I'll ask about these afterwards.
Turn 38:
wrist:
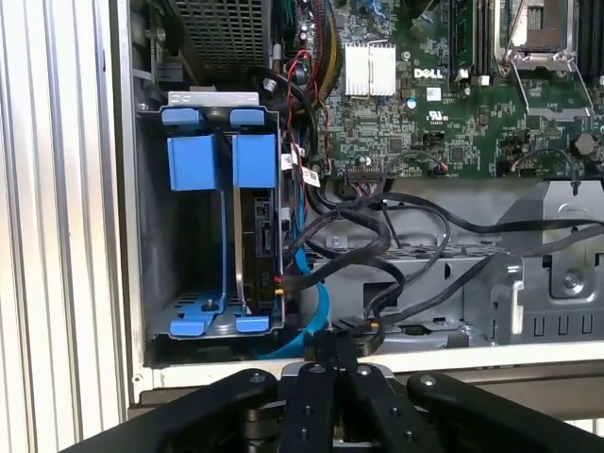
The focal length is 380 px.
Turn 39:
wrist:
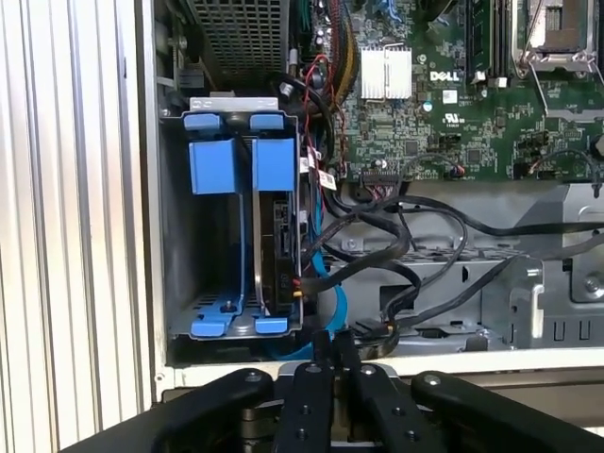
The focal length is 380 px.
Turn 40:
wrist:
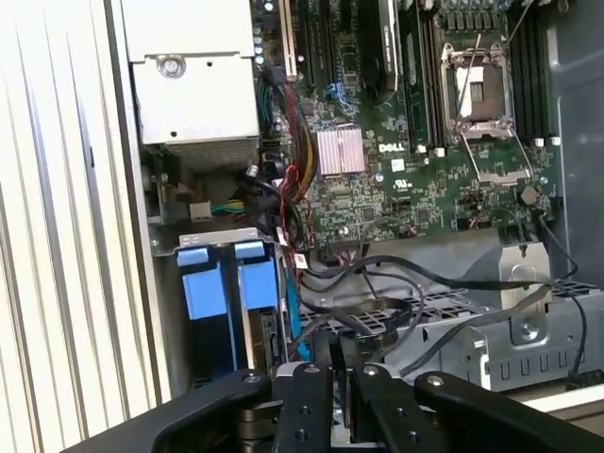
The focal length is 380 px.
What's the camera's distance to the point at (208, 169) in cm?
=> 30.7 centimetres.
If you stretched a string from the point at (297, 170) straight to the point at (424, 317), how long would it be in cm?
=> 16.3 centimetres.
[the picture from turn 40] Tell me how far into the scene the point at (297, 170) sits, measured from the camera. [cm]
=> 29.5 centimetres.
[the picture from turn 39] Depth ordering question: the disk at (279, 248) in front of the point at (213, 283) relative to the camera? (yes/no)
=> Yes.
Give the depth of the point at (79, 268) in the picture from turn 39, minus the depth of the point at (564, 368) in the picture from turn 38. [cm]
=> 13.2 centimetres.
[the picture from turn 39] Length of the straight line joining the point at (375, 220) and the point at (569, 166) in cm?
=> 19.8 centimetres.
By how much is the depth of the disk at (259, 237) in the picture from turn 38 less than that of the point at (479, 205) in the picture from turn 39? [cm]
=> 15.8 centimetres.
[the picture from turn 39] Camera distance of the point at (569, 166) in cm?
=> 34.3 centimetres.
